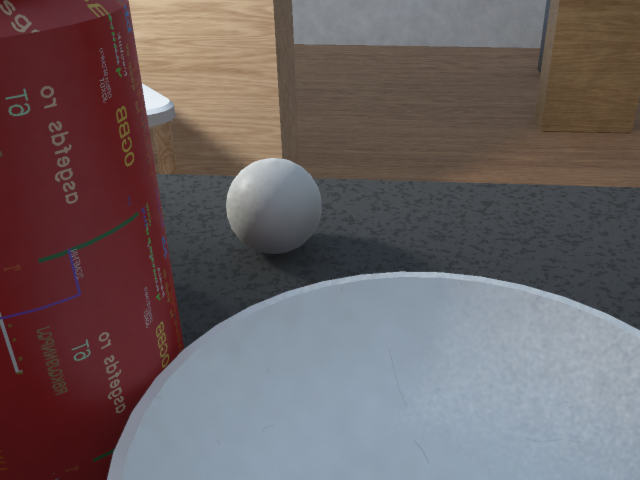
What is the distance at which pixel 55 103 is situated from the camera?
0.12m

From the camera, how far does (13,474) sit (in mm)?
144

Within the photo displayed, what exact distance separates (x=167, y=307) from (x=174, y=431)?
29 mm

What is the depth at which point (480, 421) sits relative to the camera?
6.80 inches

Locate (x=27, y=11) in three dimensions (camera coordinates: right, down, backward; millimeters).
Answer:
(-49, -39, -110)

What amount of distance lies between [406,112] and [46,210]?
2351 mm

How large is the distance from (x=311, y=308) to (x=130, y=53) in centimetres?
8.7

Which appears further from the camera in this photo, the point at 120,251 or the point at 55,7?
the point at 120,251

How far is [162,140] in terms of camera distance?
100.8cm

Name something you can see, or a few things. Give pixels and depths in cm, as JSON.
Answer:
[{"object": "ball", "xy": [273, 205], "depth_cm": 23.9}]

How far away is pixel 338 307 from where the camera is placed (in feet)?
0.62

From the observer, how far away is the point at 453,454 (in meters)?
0.16

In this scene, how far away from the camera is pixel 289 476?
0.16m

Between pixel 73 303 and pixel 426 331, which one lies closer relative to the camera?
pixel 73 303

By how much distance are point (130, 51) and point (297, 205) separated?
0.12m

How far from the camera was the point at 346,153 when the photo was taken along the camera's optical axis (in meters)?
2.05

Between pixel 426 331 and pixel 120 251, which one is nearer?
pixel 120 251

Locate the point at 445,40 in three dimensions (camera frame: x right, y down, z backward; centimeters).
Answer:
(63.7, -101.2, -330.5)
